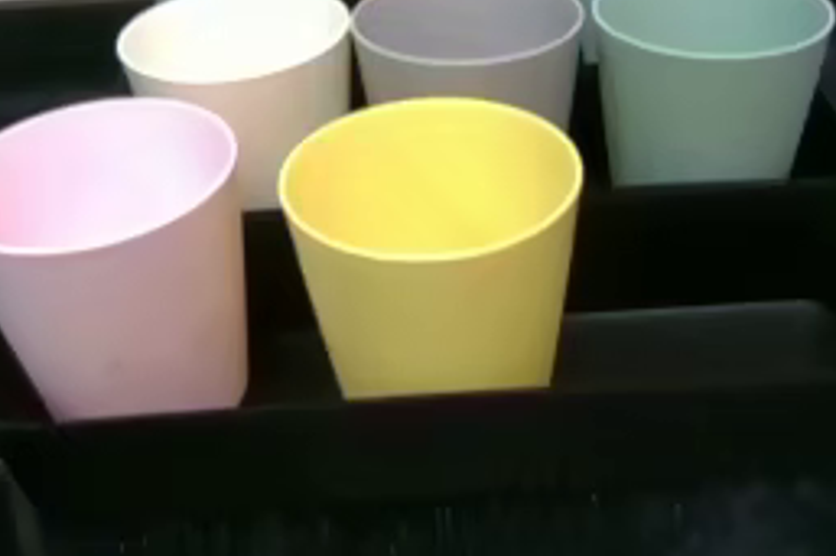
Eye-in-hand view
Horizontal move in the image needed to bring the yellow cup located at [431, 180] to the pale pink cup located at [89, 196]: left.
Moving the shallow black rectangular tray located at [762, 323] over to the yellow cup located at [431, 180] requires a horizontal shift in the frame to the left.
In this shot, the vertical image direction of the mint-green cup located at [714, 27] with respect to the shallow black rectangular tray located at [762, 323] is up.
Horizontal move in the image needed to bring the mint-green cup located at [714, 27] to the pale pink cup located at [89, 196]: left.
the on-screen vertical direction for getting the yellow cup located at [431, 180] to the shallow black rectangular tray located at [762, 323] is down
